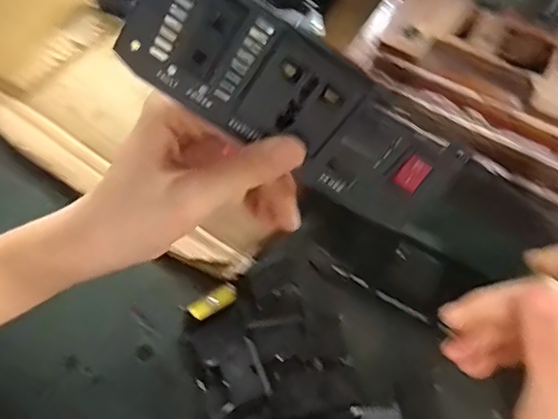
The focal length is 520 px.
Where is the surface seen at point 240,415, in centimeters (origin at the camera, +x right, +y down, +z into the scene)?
(-2.2, 12.1, 31.8)

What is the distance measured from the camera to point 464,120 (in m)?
0.339

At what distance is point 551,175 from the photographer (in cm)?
32.8

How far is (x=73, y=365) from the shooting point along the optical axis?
0.332 m

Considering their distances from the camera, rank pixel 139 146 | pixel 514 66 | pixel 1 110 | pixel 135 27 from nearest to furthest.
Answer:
pixel 135 27
pixel 139 146
pixel 514 66
pixel 1 110

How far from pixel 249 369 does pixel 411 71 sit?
0.211 metres

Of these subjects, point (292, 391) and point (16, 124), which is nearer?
point (292, 391)

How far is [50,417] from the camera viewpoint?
1.055 ft

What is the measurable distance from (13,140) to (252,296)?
8.93 inches

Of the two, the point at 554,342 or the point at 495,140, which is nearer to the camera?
the point at 554,342

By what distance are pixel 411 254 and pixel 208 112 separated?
219 mm

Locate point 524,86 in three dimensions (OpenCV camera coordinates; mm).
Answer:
(155, -78, 320)

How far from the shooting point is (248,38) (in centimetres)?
19.4

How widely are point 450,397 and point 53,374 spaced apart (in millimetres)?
245

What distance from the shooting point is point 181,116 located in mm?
221

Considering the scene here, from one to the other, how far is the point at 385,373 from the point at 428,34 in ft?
0.728

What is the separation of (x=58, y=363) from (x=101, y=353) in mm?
25

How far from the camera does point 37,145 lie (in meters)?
0.415

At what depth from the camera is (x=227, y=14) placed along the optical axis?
188 millimetres

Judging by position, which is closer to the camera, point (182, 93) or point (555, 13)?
point (182, 93)

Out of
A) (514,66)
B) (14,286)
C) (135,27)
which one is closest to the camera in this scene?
(135,27)

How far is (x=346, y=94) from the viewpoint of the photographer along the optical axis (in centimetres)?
19.8

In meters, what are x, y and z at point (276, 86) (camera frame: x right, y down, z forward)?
(-0.001, -0.049, 0.202)
